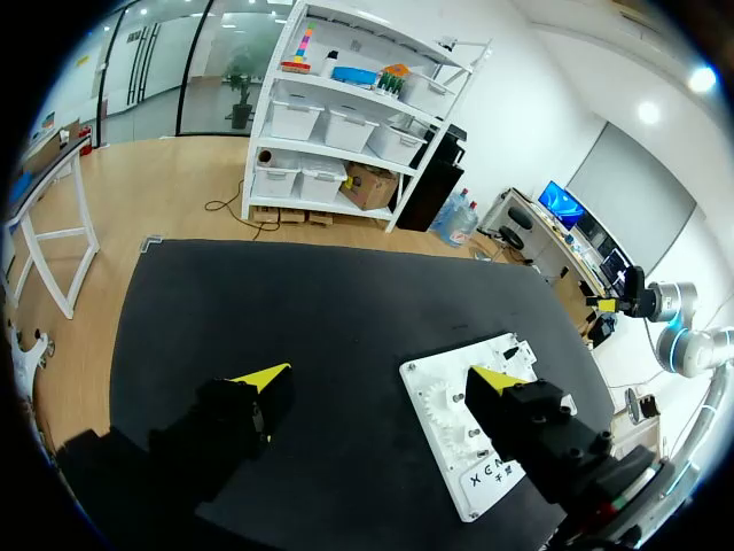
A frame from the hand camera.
> Estimate the depth separation of the board seen at (x=442, y=396) relative to the spot at pixel (x=440, y=456). Give it in centimeters.
around 5.6cm
> Tell me whether the spot at pixel (x=306, y=381) is closer to the camera than the spot at pixel (x=574, y=187).
yep
> Tell me the distance from the viewpoint to the spot at pixel (x=359, y=131). Give it in centimeters.
around 118.9cm
> Depth reading at the spot at pixel (x=493, y=375) in centimeters?
around 9.2cm
> What's the depth of the spot at pixel (x=540, y=208) in this frame in centimeters?
around 253.0cm
> Estimate how far from the lens the spot at pixel (x=348, y=165) is. Give it in centimeters.
around 154.4cm
